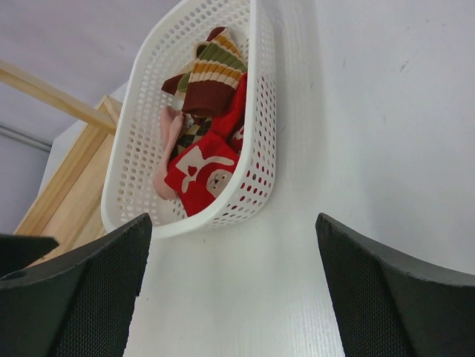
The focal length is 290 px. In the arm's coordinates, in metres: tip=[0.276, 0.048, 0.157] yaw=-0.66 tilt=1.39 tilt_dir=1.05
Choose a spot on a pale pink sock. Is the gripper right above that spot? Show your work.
Pale pink sock: at (168, 155)
Going straight down, the gripper lands at: (337, 263)
Gap right in the picture ≈ -0.179 m
Gap up in the picture ≈ 0.152 m
Picture right, in the arm's axes = (cos(yaw), sin(yaw)) = (cos(-0.66), sin(-0.66)) = (0.790, -0.613)
Picture up, in the arm's axes = (-sin(yaw), cos(yaw)) = (0.613, 0.790)
Move = gap right * picture right + gap up * picture up = -0.179 * (0.790, -0.613) + 0.152 * (0.613, 0.790) = (-0.048, 0.230) m
Goal = tip + move = (0.276, 0.048) + (-0.048, 0.230) = (0.228, 0.278) m
Distance to move = sqrt((-0.048)^2 + 0.230^2) = 0.235 m
Lined up (within 0.02 m)? 0.235 >= 0.02, so no
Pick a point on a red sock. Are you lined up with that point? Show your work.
Red sock: at (200, 175)
Going straight down, the gripper lands at: (337, 263)
Gap right in the picture ≈ -0.120 m
Gap up in the picture ≈ 0.106 m
Picture right, in the arm's axes = (cos(yaw), sin(yaw)) = (cos(-0.66), sin(-0.66)) = (0.790, -0.613)
Picture up, in the arm's axes = (-sin(yaw), cos(yaw)) = (0.613, 0.790)
Move = gap right * picture right + gap up * picture up = -0.120 * (0.790, -0.613) + 0.106 * (0.613, 0.790) = (-0.030, 0.157) m
Goal = tip + move = (0.276, 0.048) + (-0.030, 0.157) = (0.246, 0.205) m
Distance to move = sqrt((-0.030)^2 + 0.157^2) = 0.160 m
Lined up (within 0.02 m)? 0.160 >= 0.02, so no
